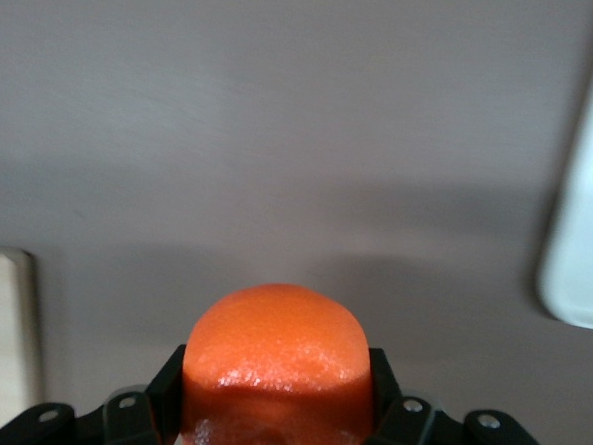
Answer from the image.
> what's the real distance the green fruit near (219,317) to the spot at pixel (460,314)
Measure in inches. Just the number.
Can't see any green fruit
> Does this frame include the small round bright orange-red fruit? Write 1 for yes and 0 for no.
1
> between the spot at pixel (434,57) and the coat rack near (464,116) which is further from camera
Coat rack not found
